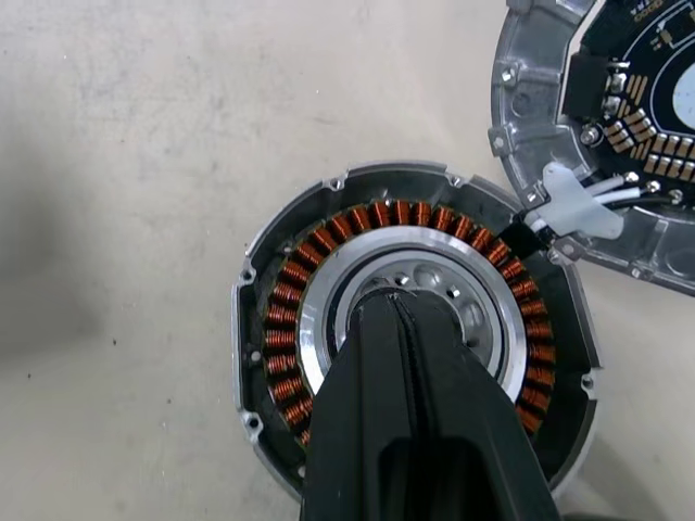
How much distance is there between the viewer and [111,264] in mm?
125

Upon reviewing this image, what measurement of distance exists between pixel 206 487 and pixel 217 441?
12mm

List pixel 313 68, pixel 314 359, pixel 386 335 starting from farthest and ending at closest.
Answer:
pixel 313 68 > pixel 314 359 > pixel 386 335

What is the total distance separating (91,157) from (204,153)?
3.5cm

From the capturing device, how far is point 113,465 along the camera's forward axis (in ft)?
0.36

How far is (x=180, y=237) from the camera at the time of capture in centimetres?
13.1

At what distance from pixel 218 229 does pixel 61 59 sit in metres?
0.09

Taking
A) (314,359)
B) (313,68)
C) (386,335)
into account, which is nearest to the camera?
(386,335)

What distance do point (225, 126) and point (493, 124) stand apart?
0.09 meters

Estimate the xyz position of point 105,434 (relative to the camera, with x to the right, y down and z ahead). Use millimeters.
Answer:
(-63, 46, 111)

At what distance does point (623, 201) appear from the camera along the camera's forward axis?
0.10m

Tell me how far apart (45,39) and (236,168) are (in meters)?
0.08

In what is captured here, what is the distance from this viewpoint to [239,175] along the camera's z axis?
0.461 feet

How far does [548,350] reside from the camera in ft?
0.37

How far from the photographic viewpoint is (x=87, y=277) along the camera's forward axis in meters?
0.12

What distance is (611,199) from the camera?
10.3 cm

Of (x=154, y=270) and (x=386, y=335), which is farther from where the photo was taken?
(x=154, y=270)

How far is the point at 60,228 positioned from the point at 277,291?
73 millimetres

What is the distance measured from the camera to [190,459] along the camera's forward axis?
0.370 ft

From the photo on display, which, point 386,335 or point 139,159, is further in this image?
point 139,159

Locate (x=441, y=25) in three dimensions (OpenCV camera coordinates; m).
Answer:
(0.039, -0.097, 0.174)

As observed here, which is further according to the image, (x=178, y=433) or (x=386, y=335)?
(x=178, y=433)

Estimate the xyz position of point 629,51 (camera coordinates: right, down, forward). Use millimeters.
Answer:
(62, -46, 93)
